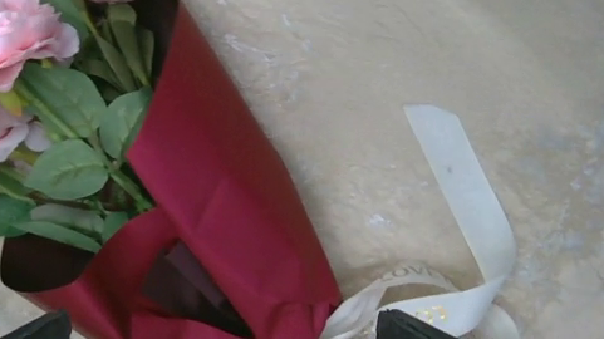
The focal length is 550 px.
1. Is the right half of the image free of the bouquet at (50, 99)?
Yes.
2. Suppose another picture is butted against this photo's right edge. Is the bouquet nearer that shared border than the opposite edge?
No.
